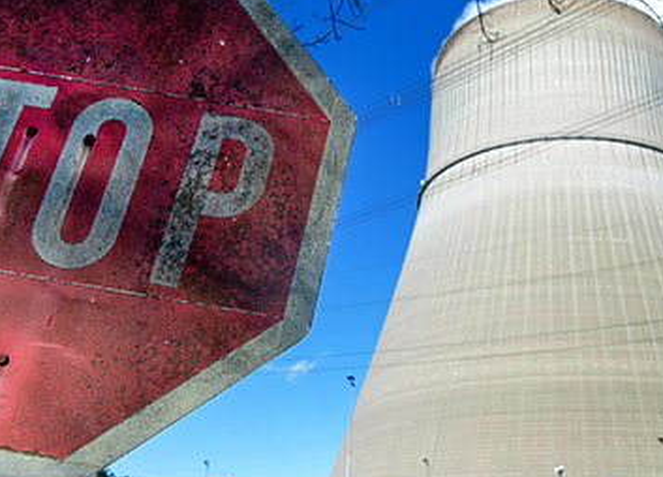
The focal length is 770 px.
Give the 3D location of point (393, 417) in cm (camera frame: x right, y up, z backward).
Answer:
(118, -335, -1450)

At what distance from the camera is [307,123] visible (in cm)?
110

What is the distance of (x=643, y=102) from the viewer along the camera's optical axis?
15.9 meters

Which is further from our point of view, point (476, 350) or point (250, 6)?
point (476, 350)

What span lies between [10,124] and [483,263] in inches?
550

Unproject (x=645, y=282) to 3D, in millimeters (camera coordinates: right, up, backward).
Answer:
(5631, -784, -13683)

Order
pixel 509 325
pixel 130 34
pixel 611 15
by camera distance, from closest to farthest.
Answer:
pixel 130 34 < pixel 509 325 < pixel 611 15

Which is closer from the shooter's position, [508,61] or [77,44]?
[77,44]

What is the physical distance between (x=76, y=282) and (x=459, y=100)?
16.9 metres

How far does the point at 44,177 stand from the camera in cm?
101

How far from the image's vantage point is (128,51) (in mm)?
1118

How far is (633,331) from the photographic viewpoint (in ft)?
43.8

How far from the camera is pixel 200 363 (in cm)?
96

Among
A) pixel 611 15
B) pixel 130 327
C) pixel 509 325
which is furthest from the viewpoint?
pixel 611 15

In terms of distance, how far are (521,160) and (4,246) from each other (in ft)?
50.0

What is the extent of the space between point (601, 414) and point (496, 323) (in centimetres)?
232

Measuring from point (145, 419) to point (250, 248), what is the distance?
0.25 m

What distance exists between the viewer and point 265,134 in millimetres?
1088

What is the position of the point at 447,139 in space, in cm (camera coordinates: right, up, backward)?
(261, 220, -1710)

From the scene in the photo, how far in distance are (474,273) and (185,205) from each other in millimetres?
13857

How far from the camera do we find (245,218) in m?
1.02

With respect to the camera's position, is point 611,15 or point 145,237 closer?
point 145,237

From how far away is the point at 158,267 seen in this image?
38.8 inches
